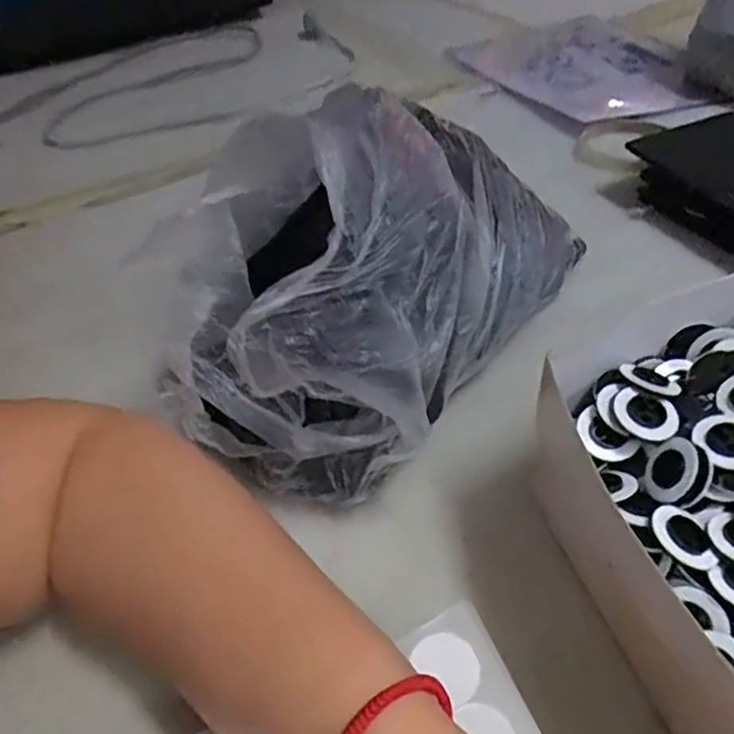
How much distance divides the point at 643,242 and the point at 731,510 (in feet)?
0.989

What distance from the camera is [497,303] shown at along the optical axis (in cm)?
35.4

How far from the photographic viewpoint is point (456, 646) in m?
0.245

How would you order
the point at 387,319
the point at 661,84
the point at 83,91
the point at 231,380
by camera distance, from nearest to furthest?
the point at 387,319, the point at 231,380, the point at 661,84, the point at 83,91

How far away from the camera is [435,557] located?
31.3 cm

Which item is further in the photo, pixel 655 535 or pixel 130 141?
pixel 130 141

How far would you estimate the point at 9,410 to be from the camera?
28.7 centimetres

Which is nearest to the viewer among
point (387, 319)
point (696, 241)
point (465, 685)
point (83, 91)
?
point (465, 685)

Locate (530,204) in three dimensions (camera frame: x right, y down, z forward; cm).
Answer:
(10.5, -10.4, 40.7)

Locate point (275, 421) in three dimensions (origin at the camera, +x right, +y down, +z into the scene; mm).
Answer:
(-46, 27, 314)

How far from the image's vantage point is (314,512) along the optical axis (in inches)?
12.81

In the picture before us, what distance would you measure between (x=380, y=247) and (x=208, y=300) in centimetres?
11.1

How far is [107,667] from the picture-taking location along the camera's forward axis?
0.270 meters

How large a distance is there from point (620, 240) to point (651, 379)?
0.807 ft

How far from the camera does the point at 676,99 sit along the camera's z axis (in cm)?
60.9

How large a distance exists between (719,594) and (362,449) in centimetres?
16.2

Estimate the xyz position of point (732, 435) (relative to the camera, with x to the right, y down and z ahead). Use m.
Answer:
(0.149, 0.028, 0.259)

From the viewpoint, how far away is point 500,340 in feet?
1.208

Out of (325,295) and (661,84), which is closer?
(325,295)

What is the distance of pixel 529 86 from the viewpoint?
65.9cm

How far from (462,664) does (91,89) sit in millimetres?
890

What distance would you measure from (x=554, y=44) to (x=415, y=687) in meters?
0.767

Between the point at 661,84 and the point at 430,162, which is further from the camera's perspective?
the point at 661,84
